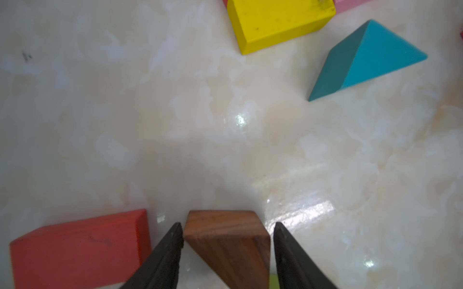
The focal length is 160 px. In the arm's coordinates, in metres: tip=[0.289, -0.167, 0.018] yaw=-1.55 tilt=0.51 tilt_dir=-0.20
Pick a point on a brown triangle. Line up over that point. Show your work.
Brown triangle: at (225, 240)
Going straight down, the gripper lands at: (229, 232)
Error right in the image ~ -0.004 m
Error up in the image ~ 0.004 m
Image right, in the arm's axes = (cos(yaw), sin(yaw)) = (cos(-1.55), sin(-1.55)) = (0.021, -1.000)
Image up, in the arm's axes = (-sin(yaw), cos(yaw)) = (1.000, 0.021)
Move = error right * image right + error up * image up = -0.004 * (0.021, -1.000) + 0.004 * (1.000, 0.021) = (0.004, 0.004) m
Goal = tip + move = (0.289, -0.167) + (0.004, 0.004) = (0.293, -0.163) m
Length of the move = sqrt(0.004**2 + 0.004**2) = 0.006 m
Already lined up (within 0.02 m)? 0.006 < 0.02, so yes
